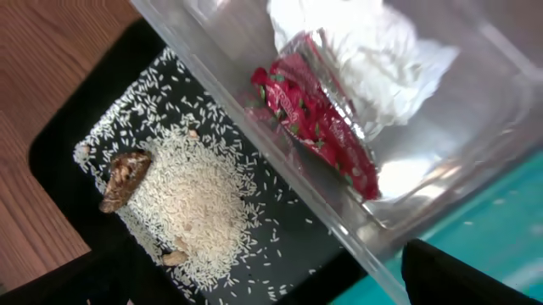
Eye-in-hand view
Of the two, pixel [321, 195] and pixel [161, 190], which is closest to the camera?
Pixel [321, 195].
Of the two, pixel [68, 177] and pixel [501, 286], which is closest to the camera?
Pixel [501, 286].
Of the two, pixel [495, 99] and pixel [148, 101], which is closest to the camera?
Pixel [495, 99].
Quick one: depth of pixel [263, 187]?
Around 25.0cm.
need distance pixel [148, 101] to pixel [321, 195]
Around 20.6cm.
